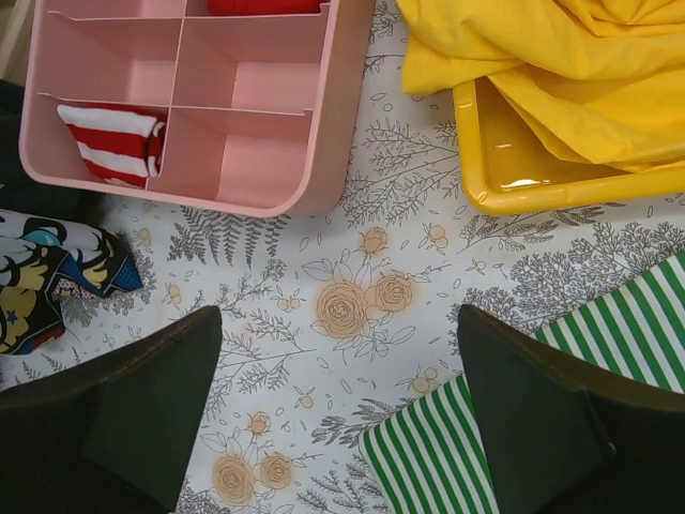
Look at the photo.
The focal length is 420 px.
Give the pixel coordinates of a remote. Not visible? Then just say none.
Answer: none
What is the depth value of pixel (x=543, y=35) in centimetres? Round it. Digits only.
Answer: 21
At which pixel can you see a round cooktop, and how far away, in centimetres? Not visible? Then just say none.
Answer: none
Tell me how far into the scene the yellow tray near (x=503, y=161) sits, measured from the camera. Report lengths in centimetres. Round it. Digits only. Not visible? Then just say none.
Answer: 27
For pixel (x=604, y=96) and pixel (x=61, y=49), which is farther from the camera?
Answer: pixel (x=61, y=49)
